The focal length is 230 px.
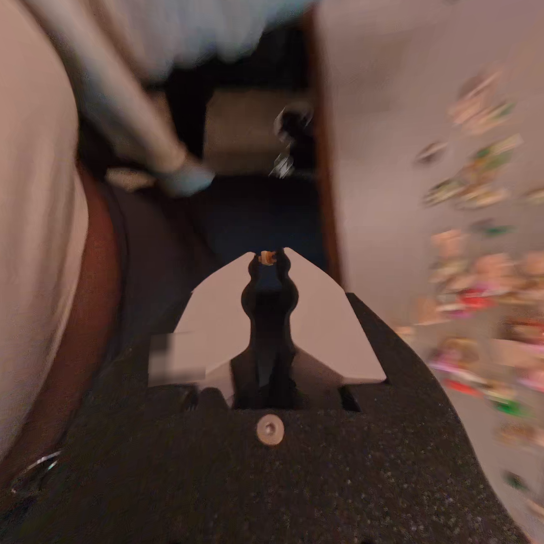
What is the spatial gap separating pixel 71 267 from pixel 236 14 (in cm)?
20.3

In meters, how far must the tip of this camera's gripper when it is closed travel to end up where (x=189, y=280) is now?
0.107

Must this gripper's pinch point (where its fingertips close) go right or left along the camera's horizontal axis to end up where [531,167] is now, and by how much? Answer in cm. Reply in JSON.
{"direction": "right", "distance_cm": 20.5}

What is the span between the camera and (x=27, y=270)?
9.9cm

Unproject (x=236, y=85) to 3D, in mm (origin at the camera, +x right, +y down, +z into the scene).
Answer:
(-37, -194, 237)

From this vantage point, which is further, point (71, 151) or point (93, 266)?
point (93, 266)

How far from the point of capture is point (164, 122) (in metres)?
0.216

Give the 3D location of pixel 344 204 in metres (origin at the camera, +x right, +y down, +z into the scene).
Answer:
(0.051, -0.048, 0.162)

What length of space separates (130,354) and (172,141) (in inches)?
9.11

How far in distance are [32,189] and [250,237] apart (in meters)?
0.198

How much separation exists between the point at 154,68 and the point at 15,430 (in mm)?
258

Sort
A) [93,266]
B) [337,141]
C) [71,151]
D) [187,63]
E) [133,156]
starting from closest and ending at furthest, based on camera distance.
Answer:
[71,151] < [93,266] < [337,141] < [187,63] < [133,156]

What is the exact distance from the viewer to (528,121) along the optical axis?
0.186m

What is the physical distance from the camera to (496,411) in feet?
0.480

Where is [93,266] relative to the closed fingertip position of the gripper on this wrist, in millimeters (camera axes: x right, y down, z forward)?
(-114, 7, 5)

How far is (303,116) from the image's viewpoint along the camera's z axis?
3.051ft

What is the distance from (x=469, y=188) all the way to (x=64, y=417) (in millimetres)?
308

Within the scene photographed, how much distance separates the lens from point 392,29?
190 mm

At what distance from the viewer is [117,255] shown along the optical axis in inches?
6.58

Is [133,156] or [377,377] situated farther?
[133,156]

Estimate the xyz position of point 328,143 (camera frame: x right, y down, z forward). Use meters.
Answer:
(0.041, -0.094, 0.168)

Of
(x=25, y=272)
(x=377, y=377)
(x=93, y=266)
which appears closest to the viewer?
(x=377, y=377)

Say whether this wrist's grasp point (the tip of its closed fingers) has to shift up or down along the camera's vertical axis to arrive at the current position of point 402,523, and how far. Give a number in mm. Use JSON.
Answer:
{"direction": "down", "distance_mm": 53}

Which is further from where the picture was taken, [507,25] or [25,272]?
[507,25]

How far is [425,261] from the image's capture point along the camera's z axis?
0.524 feet

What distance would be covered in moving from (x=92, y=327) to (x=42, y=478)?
8.3 centimetres

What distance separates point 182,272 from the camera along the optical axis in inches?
8.30
